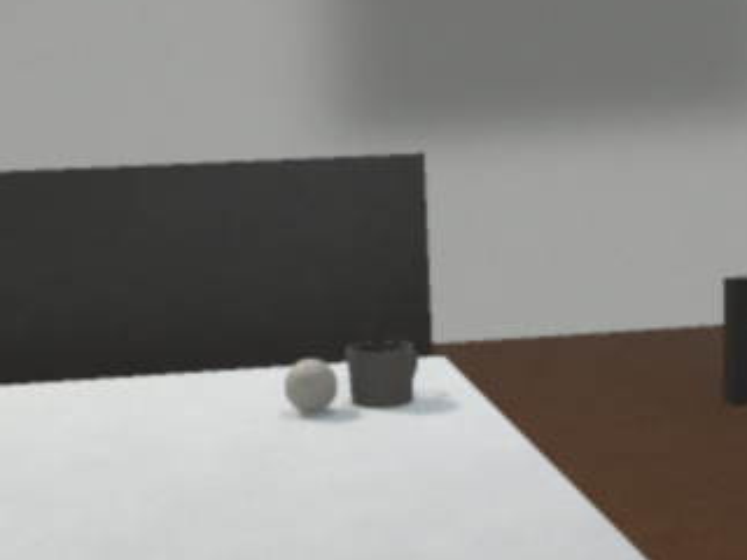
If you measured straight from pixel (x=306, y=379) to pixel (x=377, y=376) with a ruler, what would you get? 3.5 inches
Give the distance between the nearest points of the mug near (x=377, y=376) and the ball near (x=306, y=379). 0.9 inches
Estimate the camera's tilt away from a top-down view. 85°
